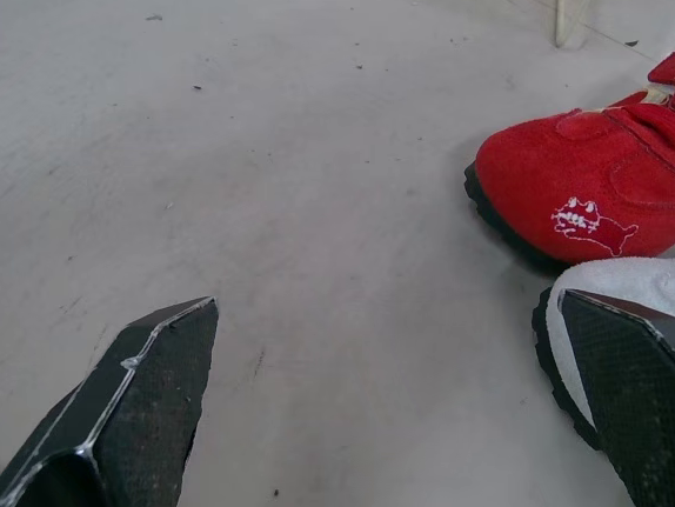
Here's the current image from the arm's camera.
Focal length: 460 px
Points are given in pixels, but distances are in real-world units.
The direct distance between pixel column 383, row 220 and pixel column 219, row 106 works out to 10.0 cm.
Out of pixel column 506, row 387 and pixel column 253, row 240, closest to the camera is pixel column 506, row 387.
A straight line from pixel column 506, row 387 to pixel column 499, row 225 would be 7.0 cm long.
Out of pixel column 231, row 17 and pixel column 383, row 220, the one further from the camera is pixel column 231, row 17.
